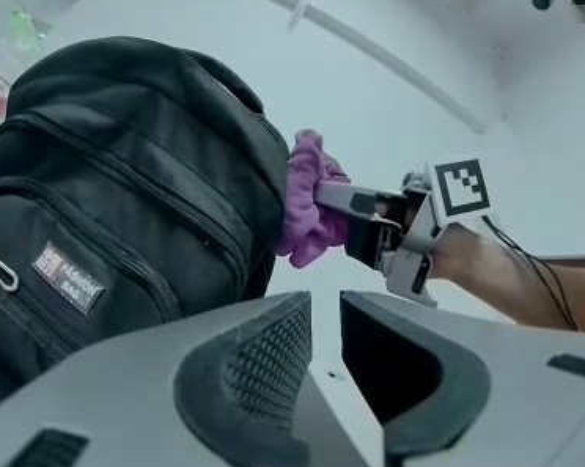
[INFO] estimated 3D distance, the spot at (422,252) to the spot at (519,161): 140 cm
[INFO] camera proximity the spot at (453,129) vs the spot at (351,54): the spot at (351,54)
[INFO] viewer distance to the spot at (288,27): 82 cm
